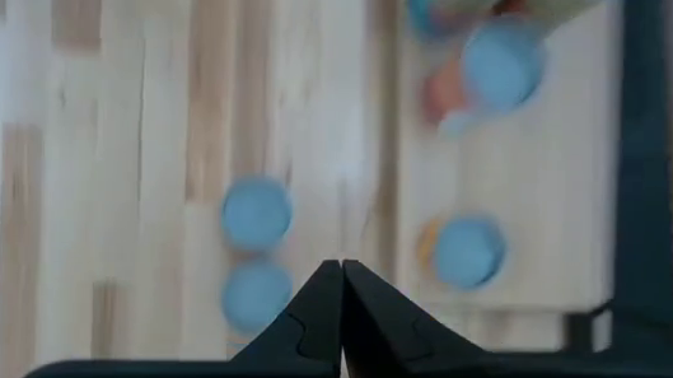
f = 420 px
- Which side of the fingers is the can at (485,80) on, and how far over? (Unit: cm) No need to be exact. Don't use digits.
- twelve centimetres right
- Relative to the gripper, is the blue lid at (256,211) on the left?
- yes
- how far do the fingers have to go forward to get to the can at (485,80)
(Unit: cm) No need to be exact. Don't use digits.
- twenty-two centimetres
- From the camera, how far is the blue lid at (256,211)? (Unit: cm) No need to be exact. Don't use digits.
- thirty-six centimetres
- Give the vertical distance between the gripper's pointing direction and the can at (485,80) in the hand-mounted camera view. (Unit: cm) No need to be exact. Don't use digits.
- four centimetres up
